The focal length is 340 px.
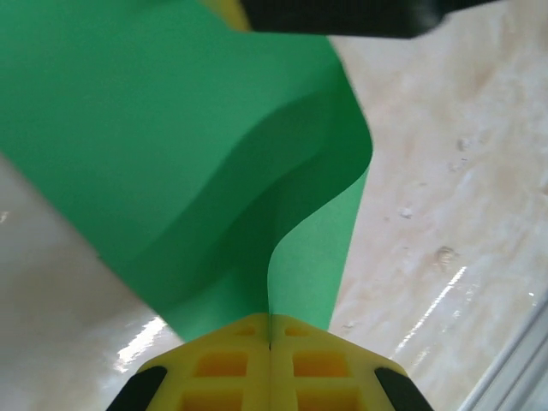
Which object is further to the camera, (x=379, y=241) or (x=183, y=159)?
(x=379, y=241)

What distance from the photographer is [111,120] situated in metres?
0.089

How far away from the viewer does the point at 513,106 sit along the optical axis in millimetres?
172

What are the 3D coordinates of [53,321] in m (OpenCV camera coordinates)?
(-0.060, 0.032, 0.094)

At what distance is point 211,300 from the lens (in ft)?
0.372

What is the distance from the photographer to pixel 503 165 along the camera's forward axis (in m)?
0.177

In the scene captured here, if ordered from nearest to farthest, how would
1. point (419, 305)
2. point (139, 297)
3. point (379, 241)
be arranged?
point (139, 297)
point (379, 241)
point (419, 305)

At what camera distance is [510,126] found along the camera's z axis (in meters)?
0.174

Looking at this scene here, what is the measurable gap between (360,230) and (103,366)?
0.104 meters

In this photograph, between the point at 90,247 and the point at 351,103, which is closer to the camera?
the point at 90,247

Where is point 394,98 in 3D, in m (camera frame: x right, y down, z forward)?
(0.050, -0.044, 0.134)

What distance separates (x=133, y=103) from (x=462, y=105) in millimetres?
142

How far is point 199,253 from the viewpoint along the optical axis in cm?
10.9

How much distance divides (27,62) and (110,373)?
0.090m

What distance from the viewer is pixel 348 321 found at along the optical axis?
5.80 inches

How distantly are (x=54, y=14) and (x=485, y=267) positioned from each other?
0.726ft

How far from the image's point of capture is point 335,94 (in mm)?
118

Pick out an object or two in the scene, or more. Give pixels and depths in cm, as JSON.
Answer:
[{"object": "paper", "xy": [171, 154], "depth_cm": 9.9}]
